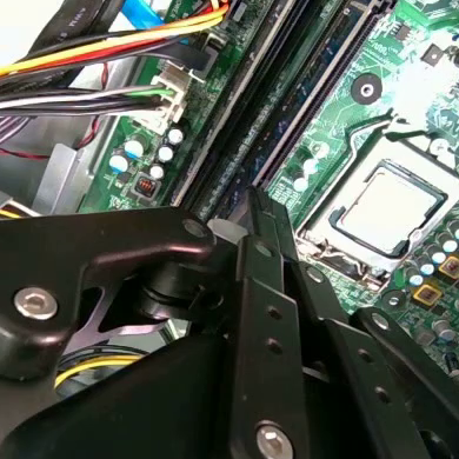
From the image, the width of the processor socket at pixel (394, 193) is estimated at 6.5 cm.
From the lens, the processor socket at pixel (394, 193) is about 19.7 cm away.
